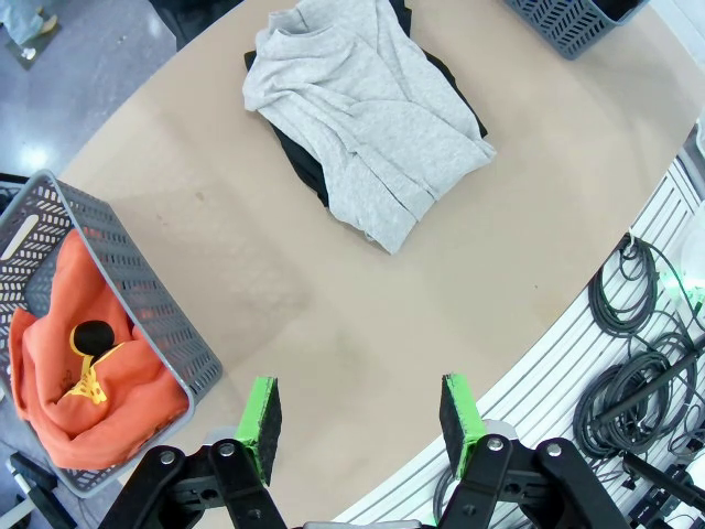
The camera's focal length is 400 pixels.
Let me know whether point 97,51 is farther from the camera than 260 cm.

nope

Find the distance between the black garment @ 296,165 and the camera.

43.3 cm or so.

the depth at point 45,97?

Roughly 131.5 cm.

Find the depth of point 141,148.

It's about 44.9 cm away.

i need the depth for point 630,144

That's 46.1 cm.

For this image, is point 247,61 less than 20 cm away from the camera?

nope

